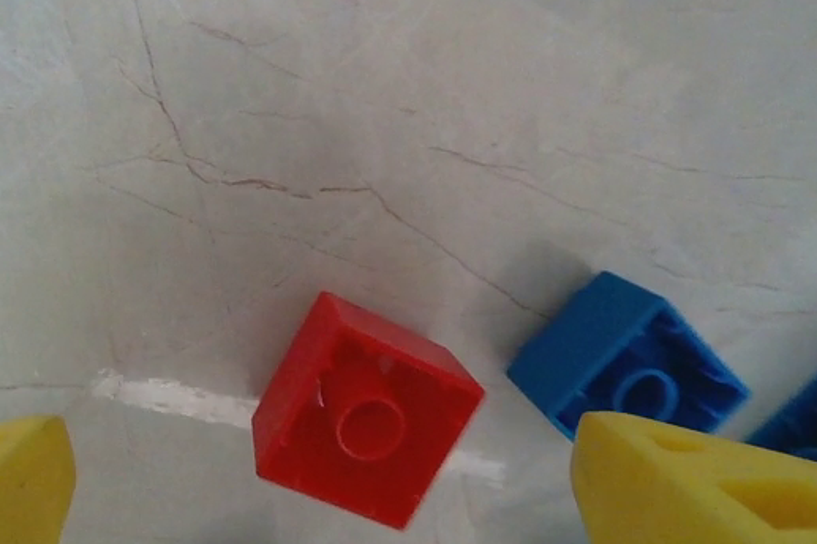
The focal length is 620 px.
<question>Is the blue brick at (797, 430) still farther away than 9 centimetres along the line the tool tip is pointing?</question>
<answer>No.</answer>
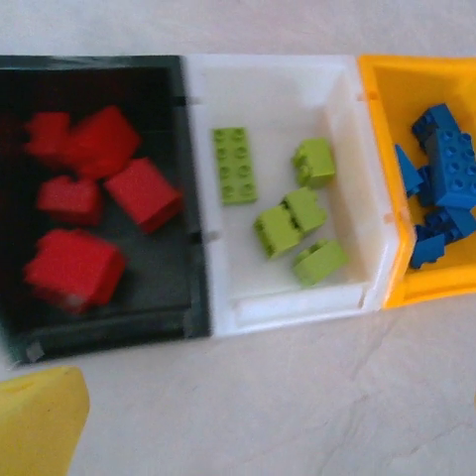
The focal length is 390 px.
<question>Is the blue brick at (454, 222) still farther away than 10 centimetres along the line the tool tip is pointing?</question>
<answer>Yes.</answer>
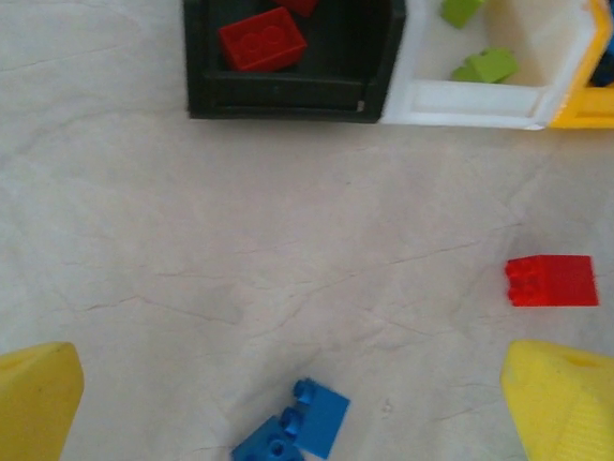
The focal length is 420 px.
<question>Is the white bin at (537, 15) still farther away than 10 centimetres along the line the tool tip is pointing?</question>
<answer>Yes.</answer>
